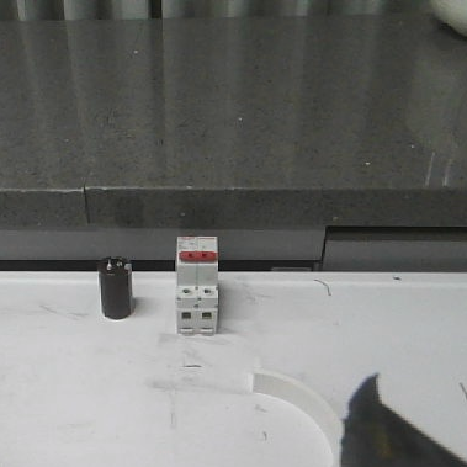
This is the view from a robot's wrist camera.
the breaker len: 3.3 inches
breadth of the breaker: 1.4 inches
